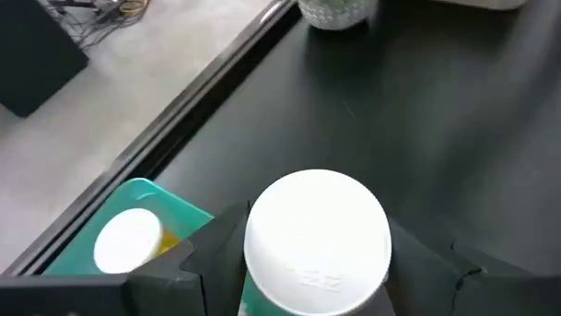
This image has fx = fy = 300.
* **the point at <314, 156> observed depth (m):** 0.28
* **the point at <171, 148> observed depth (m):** 0.33
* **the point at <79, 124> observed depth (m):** 1.75
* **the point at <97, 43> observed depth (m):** 2.24
